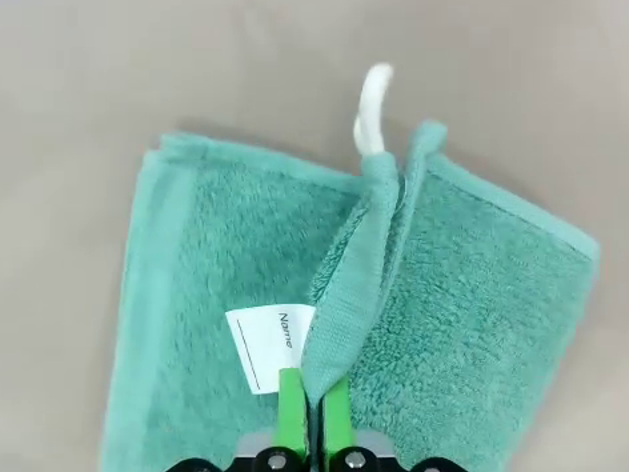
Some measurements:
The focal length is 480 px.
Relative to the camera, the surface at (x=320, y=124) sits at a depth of 7.7 inches.
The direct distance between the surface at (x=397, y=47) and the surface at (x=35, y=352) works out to 8.7 inches.
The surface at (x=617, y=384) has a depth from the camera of 8.7 inches.
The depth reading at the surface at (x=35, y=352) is 8.1 inches.
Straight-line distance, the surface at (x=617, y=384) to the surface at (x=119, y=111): 11.2 inches.
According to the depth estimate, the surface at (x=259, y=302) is 7.8 inches from the camera.
